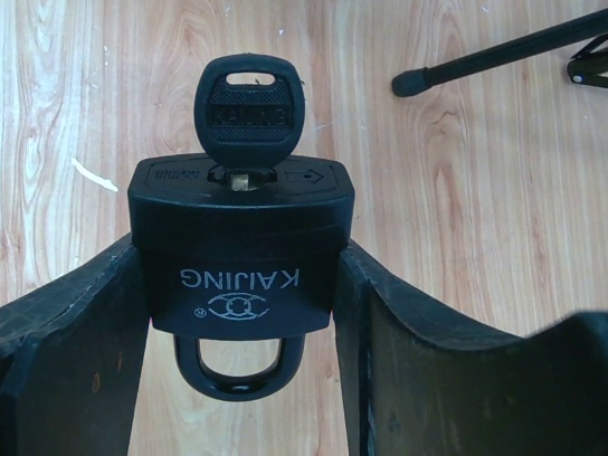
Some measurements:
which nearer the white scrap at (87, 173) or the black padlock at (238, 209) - the black padlock
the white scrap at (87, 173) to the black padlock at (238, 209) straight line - 0.214 m
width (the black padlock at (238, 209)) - 0.055 m
